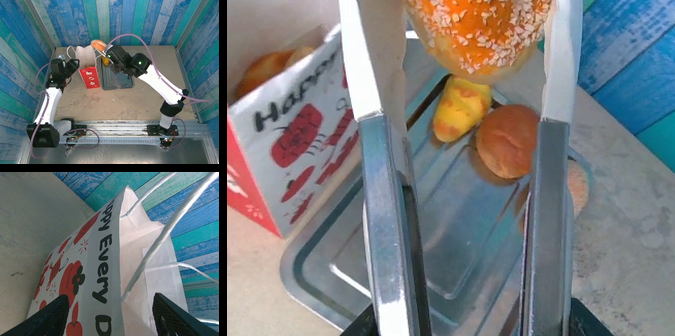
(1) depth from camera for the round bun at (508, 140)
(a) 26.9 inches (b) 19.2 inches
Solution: b
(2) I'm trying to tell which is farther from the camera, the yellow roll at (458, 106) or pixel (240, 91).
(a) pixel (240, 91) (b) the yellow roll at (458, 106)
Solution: b
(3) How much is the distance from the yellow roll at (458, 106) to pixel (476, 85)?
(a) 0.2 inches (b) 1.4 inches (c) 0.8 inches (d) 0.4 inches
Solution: b
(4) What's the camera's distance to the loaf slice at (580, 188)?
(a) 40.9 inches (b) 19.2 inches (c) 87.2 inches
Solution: b
